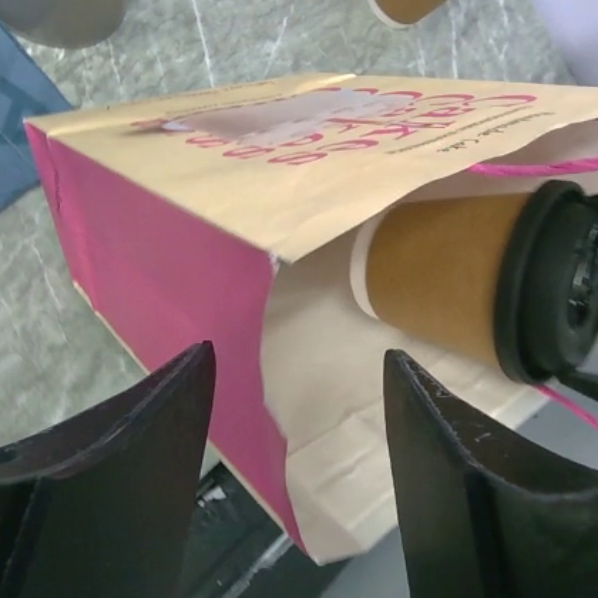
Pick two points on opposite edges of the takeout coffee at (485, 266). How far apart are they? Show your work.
Physical size ~ 7.2 cm
Opposite edges: (449, 347), (518, 194)
Size in pixels = sqrt((518 - 449)**2 + (347 - 194)**2) = 168 px
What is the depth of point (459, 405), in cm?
10.2
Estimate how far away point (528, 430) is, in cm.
54.7
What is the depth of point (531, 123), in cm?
19.9
